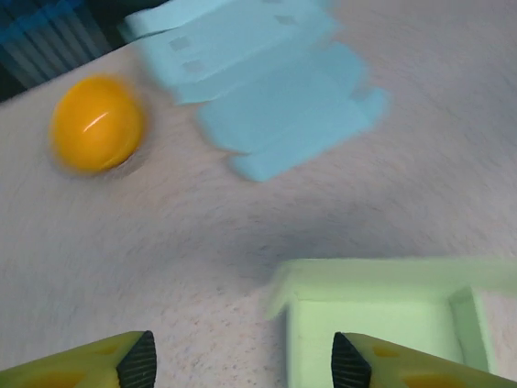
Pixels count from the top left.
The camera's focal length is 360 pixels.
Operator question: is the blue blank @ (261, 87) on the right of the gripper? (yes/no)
yes
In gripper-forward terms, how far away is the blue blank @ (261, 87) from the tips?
16.5 in
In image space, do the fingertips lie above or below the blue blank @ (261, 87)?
below
